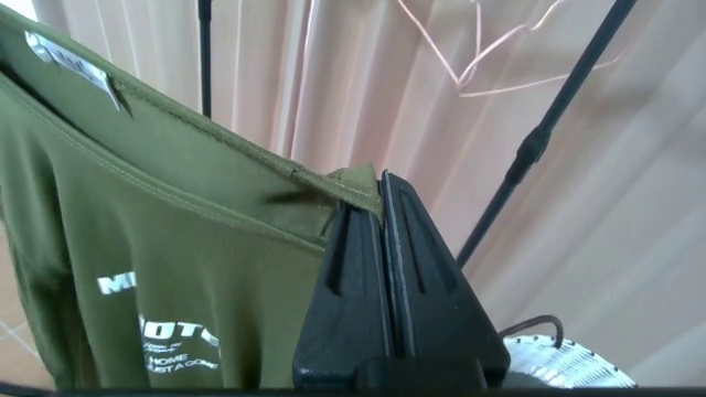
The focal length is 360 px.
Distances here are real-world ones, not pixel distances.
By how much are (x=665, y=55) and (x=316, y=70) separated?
0.717 metres

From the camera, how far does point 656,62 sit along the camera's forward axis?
2.159ft

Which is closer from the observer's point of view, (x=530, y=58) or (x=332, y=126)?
(x=530, y=58)

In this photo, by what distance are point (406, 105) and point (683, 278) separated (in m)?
0.817

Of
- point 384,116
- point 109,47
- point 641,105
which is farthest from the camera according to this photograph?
point 109,47

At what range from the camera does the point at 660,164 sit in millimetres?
754

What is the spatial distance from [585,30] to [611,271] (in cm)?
63.5

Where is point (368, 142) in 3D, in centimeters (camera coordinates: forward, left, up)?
(98.3, -4.9, 15.5)

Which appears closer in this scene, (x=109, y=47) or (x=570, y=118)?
(x=570, y=118)

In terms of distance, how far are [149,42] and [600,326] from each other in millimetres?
1607

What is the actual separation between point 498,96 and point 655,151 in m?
0.340

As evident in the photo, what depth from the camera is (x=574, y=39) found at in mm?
680

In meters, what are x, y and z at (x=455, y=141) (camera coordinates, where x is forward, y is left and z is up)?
(0.888, -0.257, 0.143)

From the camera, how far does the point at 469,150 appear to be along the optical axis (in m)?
0.888

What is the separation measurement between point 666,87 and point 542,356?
56.7cm

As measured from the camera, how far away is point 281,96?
1.025m

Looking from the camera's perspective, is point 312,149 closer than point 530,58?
No

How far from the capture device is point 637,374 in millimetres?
1032

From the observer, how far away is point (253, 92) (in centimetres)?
104.1

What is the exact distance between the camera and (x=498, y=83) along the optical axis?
0.774m

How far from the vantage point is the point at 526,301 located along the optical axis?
1.120 m

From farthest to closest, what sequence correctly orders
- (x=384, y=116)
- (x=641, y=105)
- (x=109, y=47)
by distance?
(x=109, y=47) > (x=384, y=116) > (x=641, y=105)

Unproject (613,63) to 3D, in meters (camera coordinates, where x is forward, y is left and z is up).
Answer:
(0.681, -0.503, 0.261)
